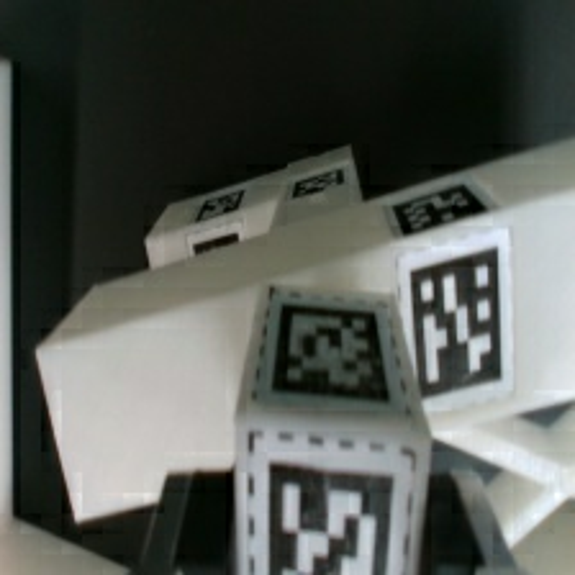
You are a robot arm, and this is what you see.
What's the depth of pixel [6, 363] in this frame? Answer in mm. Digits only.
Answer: 215
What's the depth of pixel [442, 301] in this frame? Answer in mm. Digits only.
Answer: 98
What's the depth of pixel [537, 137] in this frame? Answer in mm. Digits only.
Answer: 184
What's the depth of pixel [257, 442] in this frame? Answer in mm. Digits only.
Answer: 66
